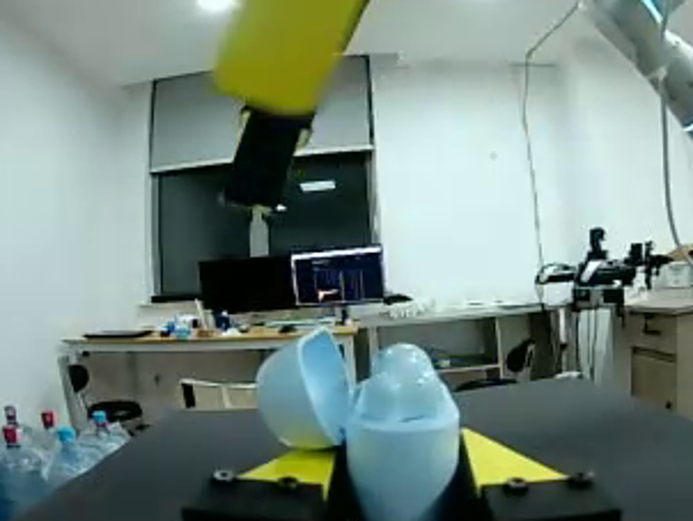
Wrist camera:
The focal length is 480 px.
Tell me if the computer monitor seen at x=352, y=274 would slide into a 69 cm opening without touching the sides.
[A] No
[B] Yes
[B]

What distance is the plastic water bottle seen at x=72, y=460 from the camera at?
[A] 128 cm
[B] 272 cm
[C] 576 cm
[A]

